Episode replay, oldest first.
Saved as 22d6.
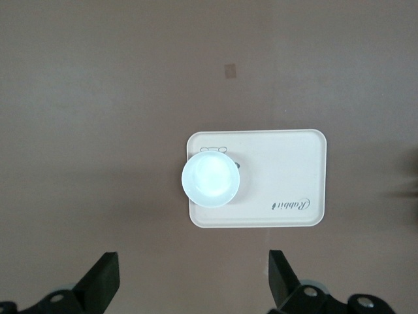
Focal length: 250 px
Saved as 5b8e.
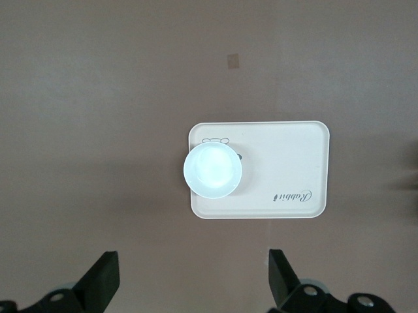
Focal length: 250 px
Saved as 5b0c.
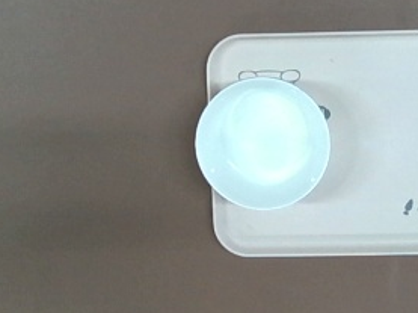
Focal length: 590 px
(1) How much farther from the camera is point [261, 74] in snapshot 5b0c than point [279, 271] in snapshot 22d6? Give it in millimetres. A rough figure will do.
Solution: 431
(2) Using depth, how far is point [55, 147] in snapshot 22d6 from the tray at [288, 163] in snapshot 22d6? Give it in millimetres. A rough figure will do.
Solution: 531
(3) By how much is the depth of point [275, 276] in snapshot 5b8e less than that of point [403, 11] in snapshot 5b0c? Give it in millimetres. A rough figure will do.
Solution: 392
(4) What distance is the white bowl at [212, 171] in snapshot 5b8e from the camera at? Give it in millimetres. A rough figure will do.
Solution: 555
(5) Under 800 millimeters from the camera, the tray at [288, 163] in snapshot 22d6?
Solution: Yes
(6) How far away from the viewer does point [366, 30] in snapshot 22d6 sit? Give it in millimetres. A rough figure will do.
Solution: 519
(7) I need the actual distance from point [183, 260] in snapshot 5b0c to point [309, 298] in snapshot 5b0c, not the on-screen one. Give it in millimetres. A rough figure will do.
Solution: 135
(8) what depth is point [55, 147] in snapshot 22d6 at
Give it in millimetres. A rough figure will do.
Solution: 579
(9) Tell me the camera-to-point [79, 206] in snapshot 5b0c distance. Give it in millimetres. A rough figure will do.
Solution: 609
